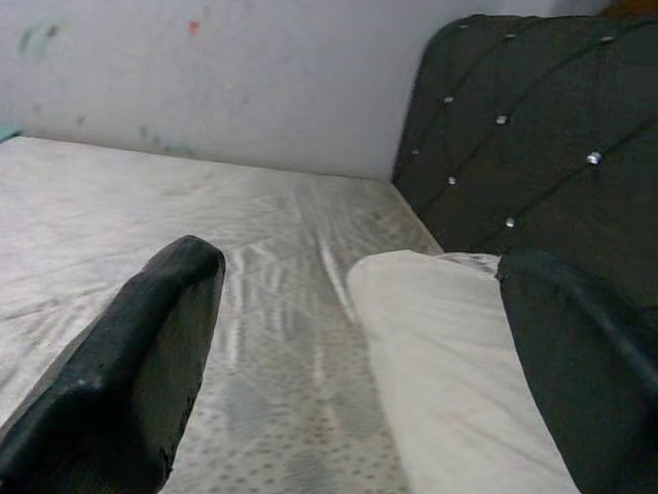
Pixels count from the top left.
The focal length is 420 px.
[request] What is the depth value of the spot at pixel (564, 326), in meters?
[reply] 0.077 m.
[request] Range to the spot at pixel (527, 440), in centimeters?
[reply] 40.6 cm.
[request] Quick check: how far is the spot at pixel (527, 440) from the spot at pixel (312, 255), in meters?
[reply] 0.600 m.
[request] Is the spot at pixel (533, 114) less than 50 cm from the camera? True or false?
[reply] False.
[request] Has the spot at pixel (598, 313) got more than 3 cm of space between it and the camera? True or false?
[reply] True.
